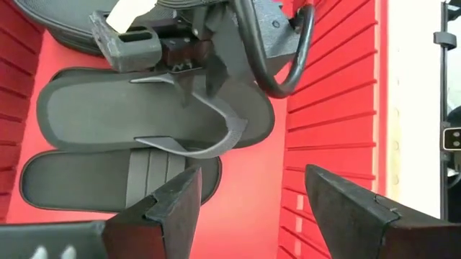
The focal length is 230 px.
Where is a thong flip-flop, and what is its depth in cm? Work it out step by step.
Position in the image: (104, 112)
Endpoints: (37, 107), (273, 121)
Size in pixels = √((273 - 37)² + (121 - 107)²) = 236 px
True size ≈ 29.9 cm
Depth = focal length · true size / size in pixels = 230 · 29.9 / 236 = 29.1 cm
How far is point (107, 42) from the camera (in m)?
0.153
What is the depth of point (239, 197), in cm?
37.8
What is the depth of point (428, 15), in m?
0.503
